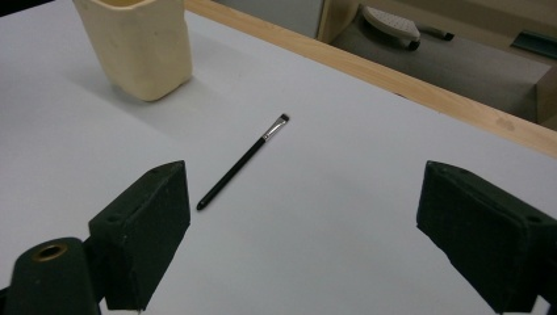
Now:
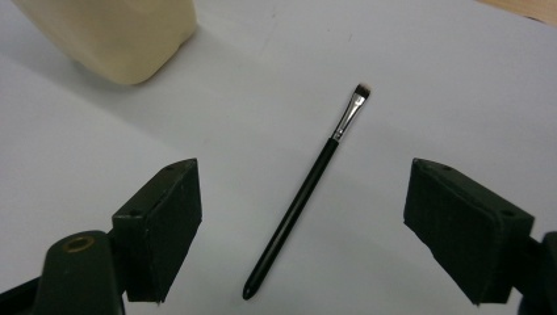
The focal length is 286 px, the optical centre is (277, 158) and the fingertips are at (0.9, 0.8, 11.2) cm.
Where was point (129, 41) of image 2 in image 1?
[153, 74]
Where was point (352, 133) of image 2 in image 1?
[275, 139]
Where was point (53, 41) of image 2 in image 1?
[107, 73]
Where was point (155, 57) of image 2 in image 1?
[165, 87]
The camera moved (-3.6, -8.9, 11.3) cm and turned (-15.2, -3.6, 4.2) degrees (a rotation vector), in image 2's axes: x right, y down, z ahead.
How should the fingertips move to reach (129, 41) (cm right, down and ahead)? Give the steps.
In image 1: (153, 74)
Lens distortion: small
With the camera's turn undone = (153, 74) rotated by (15.2, 3.6, -4.2) degrees = (151, -4)
Shift in y = -4 - 41 = -45 px
Pixels from centre = -4 - 158 = -162 px
Depth = (focal length × move down - pixels from centre × move ahead) / shift = (286 × (-8.9) - (-162) × 11.3) / (-45) = (-2545.4 - (-1830.6)) / (-45) = -714.8 / (-45) = 15.9 cm
Right of the camera = (x - centre x) × depth / focal length = (129 - 277) × 15.9 / 286 = -8.2 cm
Down from the camera = (y - centre y) × depth / focal length = (41 - 158) × 15.9 / 286 = -6.5 cm
From the fingertips = (right, down, depth) - fingertips = (-8.2, -6.5, 15.9) - (0.9, 0.8, 11.2) = (-9.1, -7.3, 4.7) cm
Between the fingers? no
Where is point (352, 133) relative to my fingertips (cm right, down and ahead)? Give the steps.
In image 1: (275, 139)
Lens distortion: small
With the camera's turn undone = (275, 139) rotated by (15.2, 3.6, -4.2) degrees = (289, 59)
Shift in y = 59 - 133 = -74 px
Pixels from centre = 59 - 158 = -99 px
Depth = (focal length × move down - pixels from centre × move ahead) / shift = (286 × (-8.9) - (-99) × 11.3) / (-74) = (-2545.4 - (-1118.7)) / (-74) = -1426.7 / (-74) = 19.3 cm
Right of the camera = (x - centre x) × depth / focal length = (352 - 277) × 19.3 / 286 = 5.1 cm
Down from the camera = (y - centre y) × depth / focal length = (133 - 158) × 19.3 / 286 = -1.7 cm
From the fingertips = (right, down, depth) - fingertips = (5.1, -1.7, 19.3) - (0.9, 0.8, 11.2) = (4.2, -2.5, 8.1) cm
Between the fingers? no
